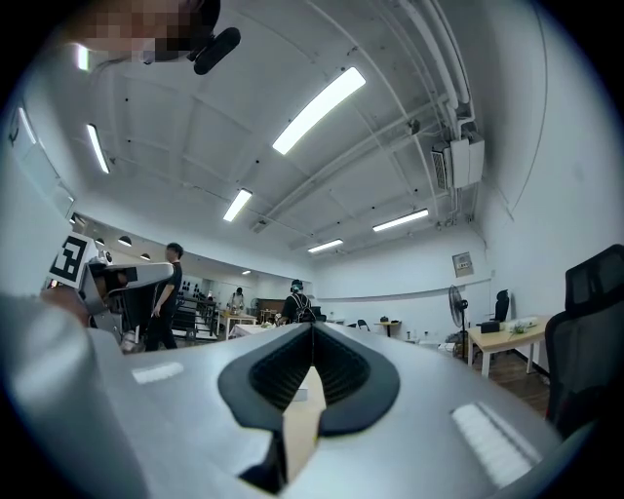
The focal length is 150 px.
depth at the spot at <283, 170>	2.75m
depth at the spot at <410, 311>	3.50m
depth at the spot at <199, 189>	2.22m
